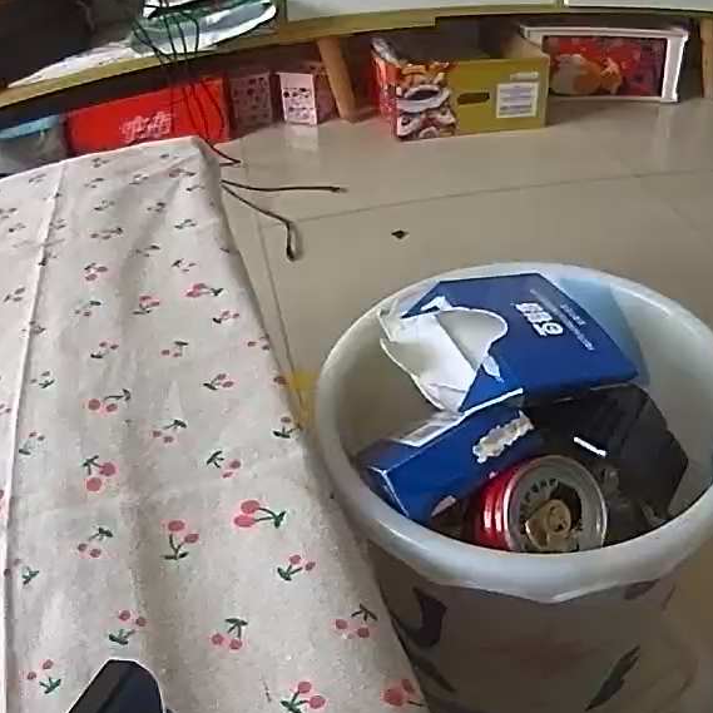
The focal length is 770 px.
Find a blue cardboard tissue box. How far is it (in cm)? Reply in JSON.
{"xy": [478, 342], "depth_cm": 28.0}
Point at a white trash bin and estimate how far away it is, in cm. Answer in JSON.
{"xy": [562, 687], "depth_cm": 37.0}
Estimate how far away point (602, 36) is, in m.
1.274
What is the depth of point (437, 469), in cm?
28.1
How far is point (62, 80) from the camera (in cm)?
101.7
